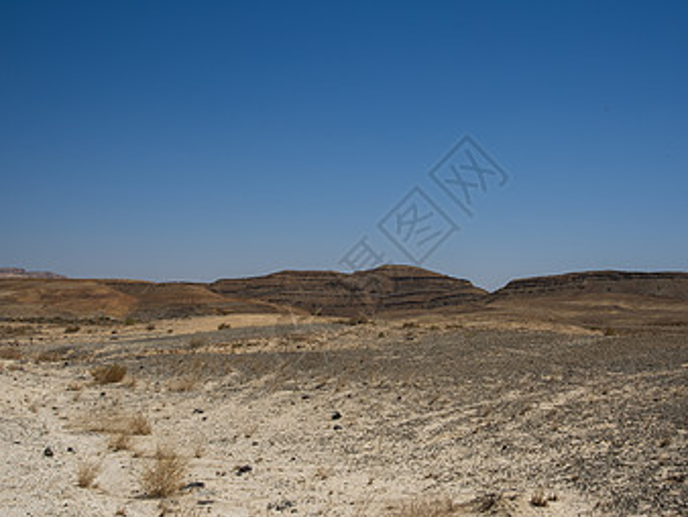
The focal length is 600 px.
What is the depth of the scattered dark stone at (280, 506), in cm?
746.1
